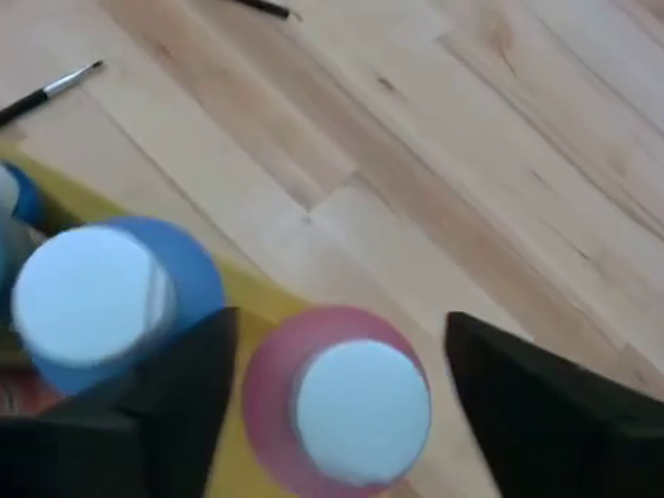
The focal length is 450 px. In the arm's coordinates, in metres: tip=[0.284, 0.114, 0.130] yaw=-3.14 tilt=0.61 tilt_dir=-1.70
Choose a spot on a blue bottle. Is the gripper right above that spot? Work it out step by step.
Blue bottle: pixel (115, 305)
Where the gripper would land: (295, 347)
Offset right in the image ≈ -0.048 m
Offset up in the image ≈ 0.002 m
Image right, in the arm's axes = (cos(yaw), sin(yaw)) = (cos(-3.14), sin(-3.14)) = (-1.000, -0.002)
Image up, in the arm's axes = (-sin(yaw), cos(yaw)) = (0.002, -1.000)
Move = offset right * image right + offset up * image up = -0.048 * (-1.000, -0.002) + 0.002 * (0.002, -1.000) = (0.048, -0.002) m
Goal = tip + move = (0.284, 0.114) + (0.048, -0.002) = (0.332, 0.112) m
Length of the move = sqrt(0.048^2 + (-0.002)^2) = 0.048 m
Lined up (within 0.02 m)? 0.048 >= 0.02, so no
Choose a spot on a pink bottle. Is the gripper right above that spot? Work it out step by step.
Pink bottle: pixel (342, 401)
Where the gripper would land: (295, 347)
Offset right in the image ≈ -0.004 m
Offset up in the image ≈ -0.016 m
Image right, in the arm's axes = (cos(yaw), sin(yaw)) = (cos(-3.14), sin(-3.14)) = (-1.000, -0.002)
Image up, in the arm's axes = (-sin(yaw), cos(yaw)) = (0.002, -1.000)
Move = offset right * image right + offset up * image up = -0.004 * (-1.000, -0.002) + (-0.016) * (0.002, -1.000) = (0.004, 0.016) m
Goal = tip + move = (0.284, 0.114) + (0.004, 0.016) = (0.288, 0.130) m
Length of the move = sqrt(0.004^2 + 0.016^2) = 0.016 m
Lined up (within 0.02 m)? 0.016 < 0.02, so yes
